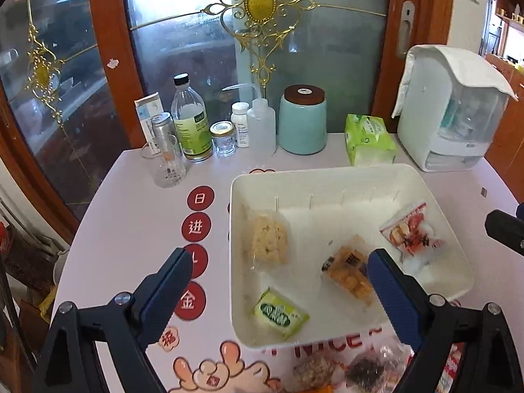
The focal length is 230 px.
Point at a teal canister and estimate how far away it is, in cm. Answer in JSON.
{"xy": [302, 109], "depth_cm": 44.3}
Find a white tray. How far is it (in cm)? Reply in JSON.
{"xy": [327, 207], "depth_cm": 41.2}
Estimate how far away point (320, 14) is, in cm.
39.9
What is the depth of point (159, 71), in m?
0.45
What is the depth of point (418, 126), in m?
0.45
